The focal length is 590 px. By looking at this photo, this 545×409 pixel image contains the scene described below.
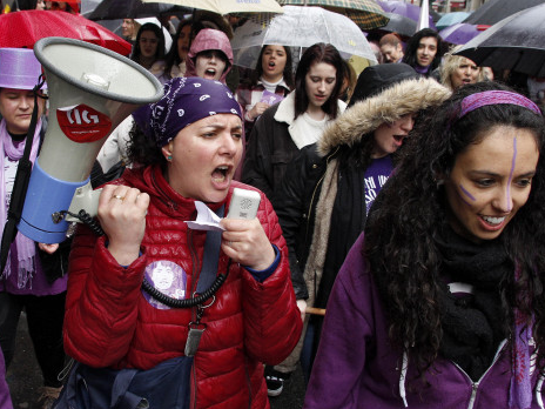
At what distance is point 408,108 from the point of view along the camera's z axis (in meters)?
2.56

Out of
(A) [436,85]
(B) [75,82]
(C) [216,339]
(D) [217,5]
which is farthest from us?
(D) [217,5]

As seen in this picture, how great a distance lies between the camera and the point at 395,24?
9.85 metres

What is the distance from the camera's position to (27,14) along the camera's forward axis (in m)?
2.86

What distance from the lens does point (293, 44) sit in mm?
4723

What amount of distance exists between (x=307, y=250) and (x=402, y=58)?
4871 mm

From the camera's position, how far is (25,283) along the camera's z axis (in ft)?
8.70

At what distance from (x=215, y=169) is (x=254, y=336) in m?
0.50

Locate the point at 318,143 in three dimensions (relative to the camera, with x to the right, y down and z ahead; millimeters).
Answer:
(214, -284, 2795)

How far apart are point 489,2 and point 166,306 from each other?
17.5ft

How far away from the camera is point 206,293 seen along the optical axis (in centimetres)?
166

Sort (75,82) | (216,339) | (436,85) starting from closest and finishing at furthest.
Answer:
(75,82) < (216,339) < (436,85)

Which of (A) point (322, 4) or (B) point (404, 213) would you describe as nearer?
(B) point (404, 213)

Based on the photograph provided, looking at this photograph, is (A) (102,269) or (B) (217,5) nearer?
(A) (102,269)

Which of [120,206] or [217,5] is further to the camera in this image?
[217,5]

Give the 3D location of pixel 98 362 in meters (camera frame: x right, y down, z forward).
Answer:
(-0.47, 0.43, 1.58)

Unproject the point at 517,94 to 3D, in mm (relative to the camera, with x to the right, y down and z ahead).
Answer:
(657, -297, 1652)

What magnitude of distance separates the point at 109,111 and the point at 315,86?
7.68ft

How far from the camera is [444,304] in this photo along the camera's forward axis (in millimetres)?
1617

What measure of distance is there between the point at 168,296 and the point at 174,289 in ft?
0.15

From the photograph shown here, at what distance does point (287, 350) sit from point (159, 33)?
405cm

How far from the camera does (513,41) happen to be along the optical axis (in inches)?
130

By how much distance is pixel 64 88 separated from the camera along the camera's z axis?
150 centimetres
